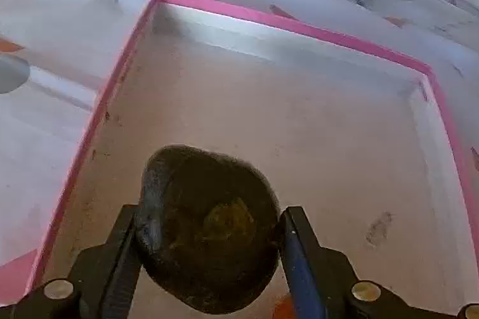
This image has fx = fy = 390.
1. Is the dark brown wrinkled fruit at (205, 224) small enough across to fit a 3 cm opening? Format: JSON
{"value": false}
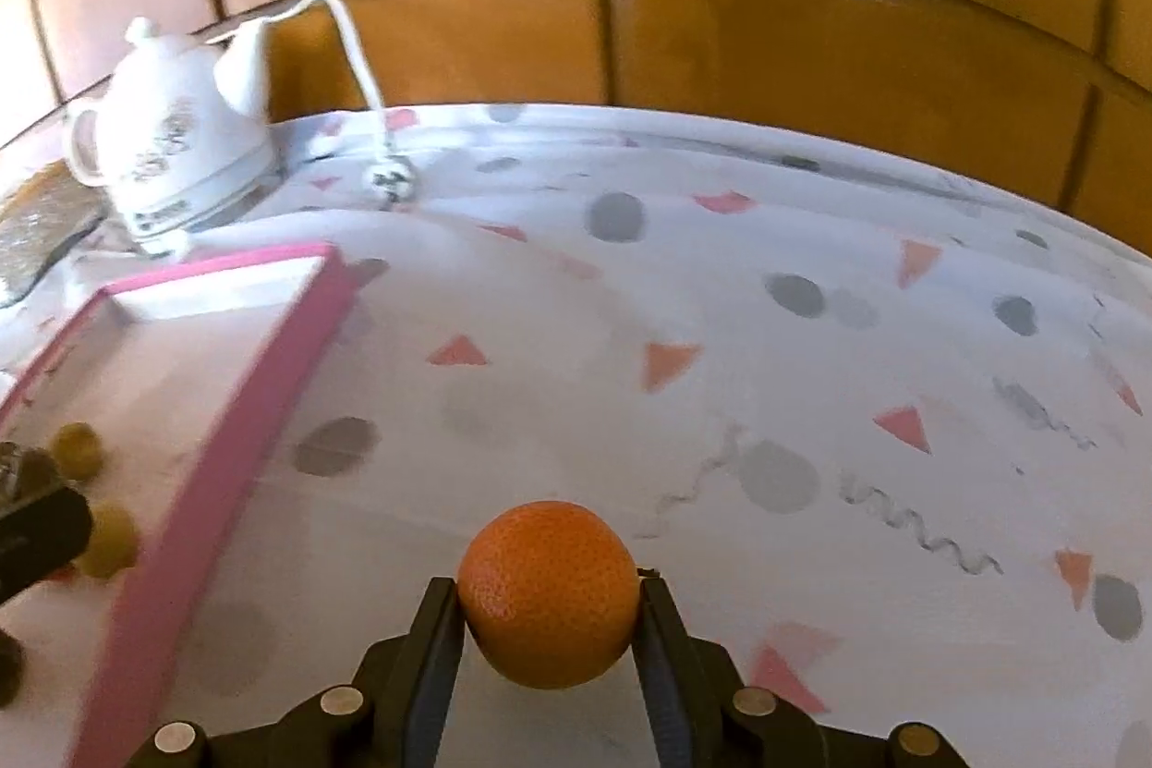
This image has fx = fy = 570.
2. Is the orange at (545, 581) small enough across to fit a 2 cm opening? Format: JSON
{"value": false}
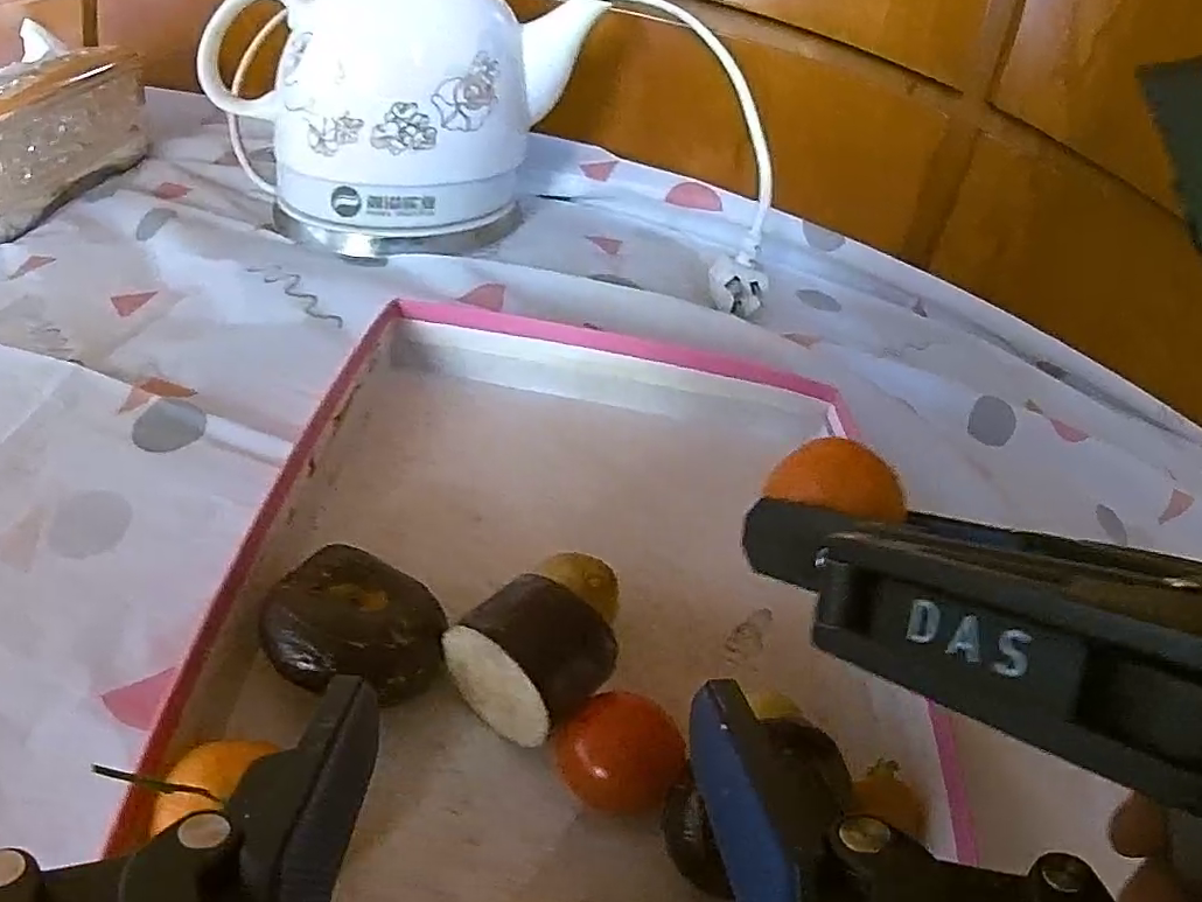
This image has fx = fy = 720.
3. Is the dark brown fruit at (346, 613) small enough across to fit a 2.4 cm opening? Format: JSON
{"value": false}
